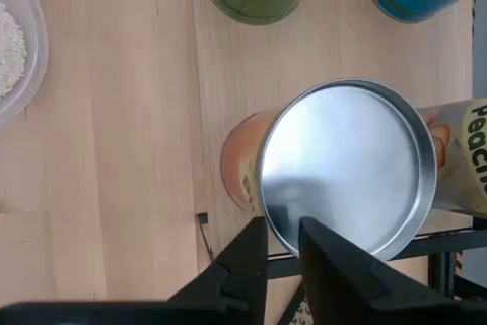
* **the blue-green can left/right from fingers:** right 9.1 cm
* **the blue-green can distance along gripper axis:** 13.9 cm
* **wrist-cam vertical offset from the tool axis to the blue-green can:** up 8.3 cm
